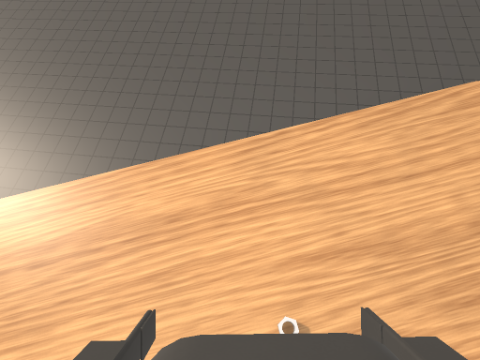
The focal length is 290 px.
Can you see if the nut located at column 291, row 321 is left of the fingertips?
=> Nope.
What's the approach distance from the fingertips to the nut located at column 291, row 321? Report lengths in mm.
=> Around 13 mm forward.
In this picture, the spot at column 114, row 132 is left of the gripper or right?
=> Left, I think.
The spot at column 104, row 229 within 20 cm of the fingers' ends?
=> Yep.
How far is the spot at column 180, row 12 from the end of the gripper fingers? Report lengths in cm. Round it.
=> Around 30 cm, I'd say.
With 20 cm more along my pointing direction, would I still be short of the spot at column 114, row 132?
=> Nope.
